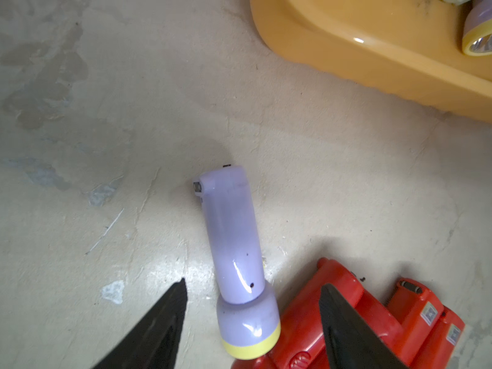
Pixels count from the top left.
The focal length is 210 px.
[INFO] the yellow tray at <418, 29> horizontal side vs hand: right
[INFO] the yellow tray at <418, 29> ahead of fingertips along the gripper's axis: 17 centimetres
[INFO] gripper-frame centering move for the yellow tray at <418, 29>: 16 centimetres right and 12 centimetres up
